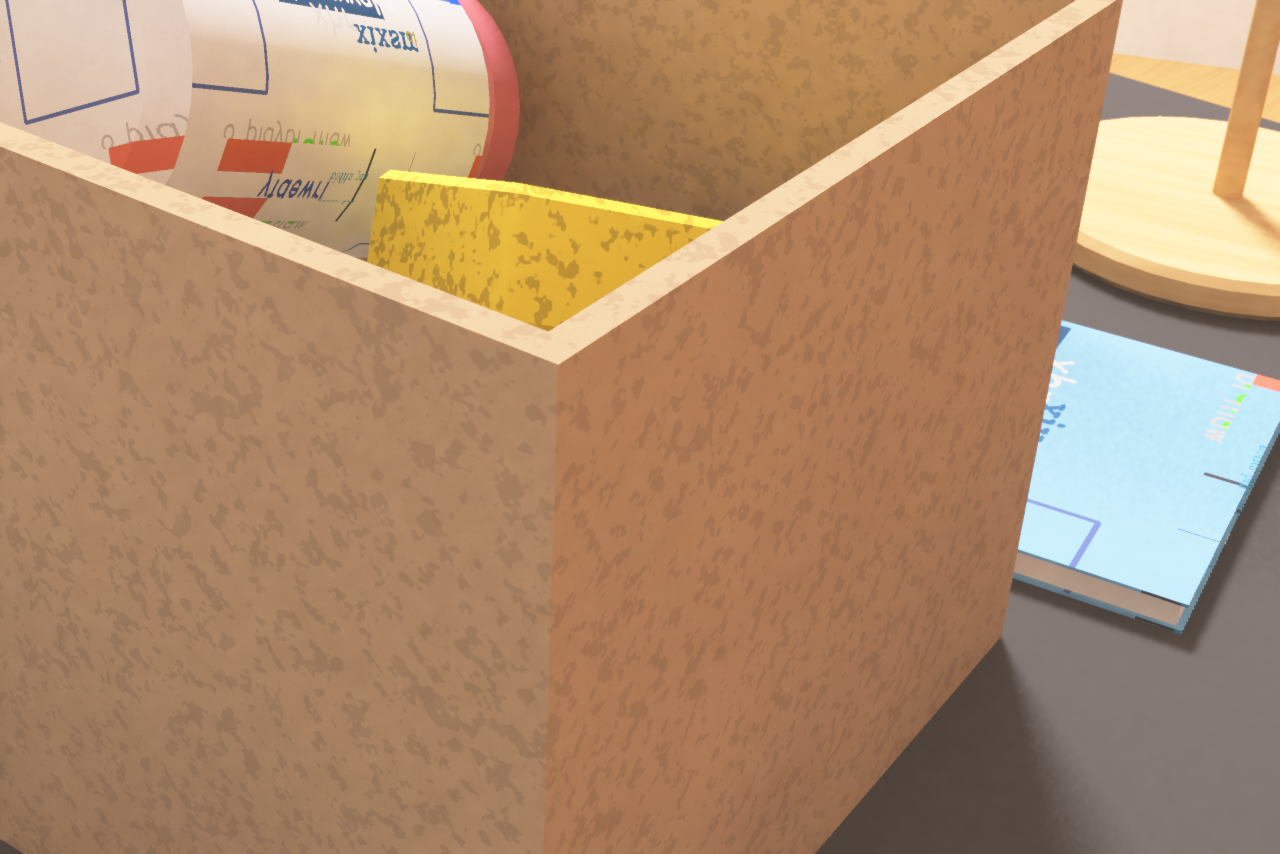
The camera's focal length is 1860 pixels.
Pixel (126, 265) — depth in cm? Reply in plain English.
I'd say 29.2 cm.
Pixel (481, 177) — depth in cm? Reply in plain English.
I'd say 44.9 cm.
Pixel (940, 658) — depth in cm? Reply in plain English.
I'd say 44.1 cm.
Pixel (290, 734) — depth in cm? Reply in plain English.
I'd say 32.1 cm.
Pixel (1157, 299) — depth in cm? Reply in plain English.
I'd say 64.4 cm.
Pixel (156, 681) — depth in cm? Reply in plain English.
I'd say 33.8 cm.
